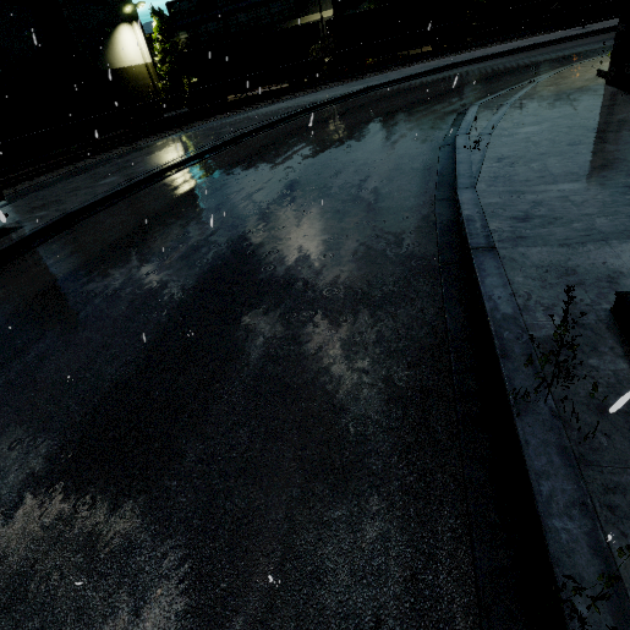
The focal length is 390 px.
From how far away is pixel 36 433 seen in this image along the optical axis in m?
4.36

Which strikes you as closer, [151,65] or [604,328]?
[604,328]

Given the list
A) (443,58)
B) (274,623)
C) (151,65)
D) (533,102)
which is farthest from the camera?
(151,65)

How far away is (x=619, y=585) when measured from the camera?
2.17m

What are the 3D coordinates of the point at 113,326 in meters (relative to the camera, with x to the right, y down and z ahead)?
(-3.27, 0.19, 6.17)

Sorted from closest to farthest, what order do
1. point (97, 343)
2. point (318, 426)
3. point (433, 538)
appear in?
point (433, 538)
point (318, 426)
point (97, 343)

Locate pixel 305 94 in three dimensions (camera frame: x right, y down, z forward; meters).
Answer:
(-0.84, -16.94, 30.81)

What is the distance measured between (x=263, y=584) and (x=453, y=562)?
4.33 feet

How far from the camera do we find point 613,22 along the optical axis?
28.2 metres

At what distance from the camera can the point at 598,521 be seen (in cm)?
247

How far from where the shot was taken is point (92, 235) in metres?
10.6

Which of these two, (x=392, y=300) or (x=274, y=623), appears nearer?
(x=274, y=623)

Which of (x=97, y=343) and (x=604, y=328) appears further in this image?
(x=97, y=343)

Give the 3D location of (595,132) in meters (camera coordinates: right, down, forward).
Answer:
(6.09, -3.96, 8.99)

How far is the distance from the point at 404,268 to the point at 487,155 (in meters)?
4.78

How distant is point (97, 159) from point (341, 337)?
23.6 metres

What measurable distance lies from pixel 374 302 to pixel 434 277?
101 cm

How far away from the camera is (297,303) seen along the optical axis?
5749 mm

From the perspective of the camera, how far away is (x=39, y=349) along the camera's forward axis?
19.6ft

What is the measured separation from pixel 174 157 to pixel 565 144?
14.7 meters

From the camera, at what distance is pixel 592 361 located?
3573 millimetres

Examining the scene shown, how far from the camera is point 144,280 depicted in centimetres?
743

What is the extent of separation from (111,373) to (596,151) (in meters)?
9.56
